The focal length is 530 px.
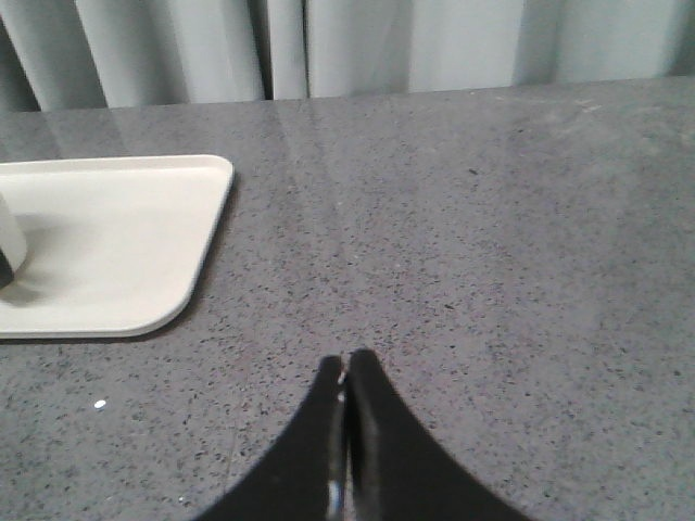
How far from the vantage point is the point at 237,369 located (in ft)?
1.014

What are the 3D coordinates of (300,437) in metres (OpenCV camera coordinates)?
(-0.007, 0.028, 0.080)

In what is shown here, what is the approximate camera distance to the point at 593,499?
238 millimetres

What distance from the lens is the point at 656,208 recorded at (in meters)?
0.409

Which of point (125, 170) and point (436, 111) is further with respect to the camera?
point (436, 111)

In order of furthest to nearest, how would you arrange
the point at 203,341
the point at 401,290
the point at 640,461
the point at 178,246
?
1. the point at 178,246
2. the point at 401,290
3. the point at 203,341
4. the point at 640,461

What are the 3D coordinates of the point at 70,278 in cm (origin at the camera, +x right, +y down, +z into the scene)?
(-19.3, 2.1, 37.9)

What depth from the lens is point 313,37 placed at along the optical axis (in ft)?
1.932

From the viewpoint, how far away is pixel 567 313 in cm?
32.8

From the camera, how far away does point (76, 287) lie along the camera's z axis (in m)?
0.371

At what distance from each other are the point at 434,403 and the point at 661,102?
1.492 feet

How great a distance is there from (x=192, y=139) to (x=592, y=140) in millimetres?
391

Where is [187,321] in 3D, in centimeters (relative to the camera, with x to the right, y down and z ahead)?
(-10.0, 4.7, 34.2)

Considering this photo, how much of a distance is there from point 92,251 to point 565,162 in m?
0.396

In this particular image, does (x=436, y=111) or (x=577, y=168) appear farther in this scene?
(x=436, y=111)

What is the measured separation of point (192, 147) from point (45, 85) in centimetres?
23.8

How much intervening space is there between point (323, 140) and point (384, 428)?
47.5cm

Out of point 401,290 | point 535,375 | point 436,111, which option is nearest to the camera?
point 535,375

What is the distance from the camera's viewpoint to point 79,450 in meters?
0.273

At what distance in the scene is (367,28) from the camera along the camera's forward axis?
590mm

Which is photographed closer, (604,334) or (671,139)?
(604,334)

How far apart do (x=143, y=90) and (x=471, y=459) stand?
56.4 cm

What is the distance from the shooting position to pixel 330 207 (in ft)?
1.435
